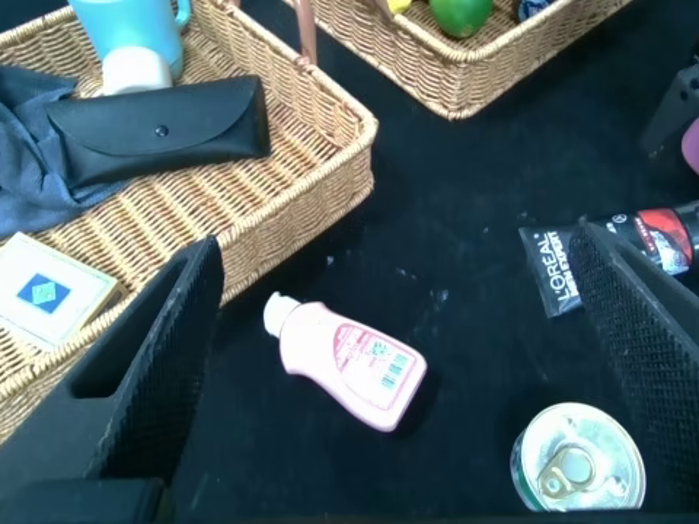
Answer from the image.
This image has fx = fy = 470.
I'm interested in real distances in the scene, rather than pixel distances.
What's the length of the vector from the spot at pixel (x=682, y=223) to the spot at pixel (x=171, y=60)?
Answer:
44.2 centimetres.
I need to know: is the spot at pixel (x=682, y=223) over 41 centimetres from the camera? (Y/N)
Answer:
N.
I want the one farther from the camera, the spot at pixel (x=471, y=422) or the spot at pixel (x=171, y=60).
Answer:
The spot at pixel (x=171, y=60).
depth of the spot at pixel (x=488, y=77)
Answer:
41.1 centimetres.
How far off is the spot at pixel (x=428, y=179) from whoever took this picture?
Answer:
40.0 centimetres.
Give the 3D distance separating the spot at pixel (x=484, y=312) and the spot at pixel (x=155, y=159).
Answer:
28.3 centimetres.
